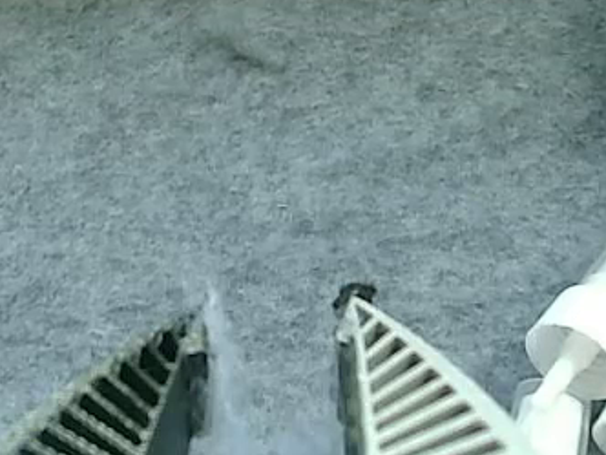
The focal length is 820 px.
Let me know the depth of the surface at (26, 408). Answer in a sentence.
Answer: The surface at (26, 408) sits about 9.0 inches away.
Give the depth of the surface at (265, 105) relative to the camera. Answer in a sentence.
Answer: Its depth is about 11.1 inches.
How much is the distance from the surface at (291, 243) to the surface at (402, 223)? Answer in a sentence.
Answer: They're about 1.3 inches apart.
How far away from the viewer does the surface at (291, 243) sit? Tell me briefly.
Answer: 9.8 inches from the camera.
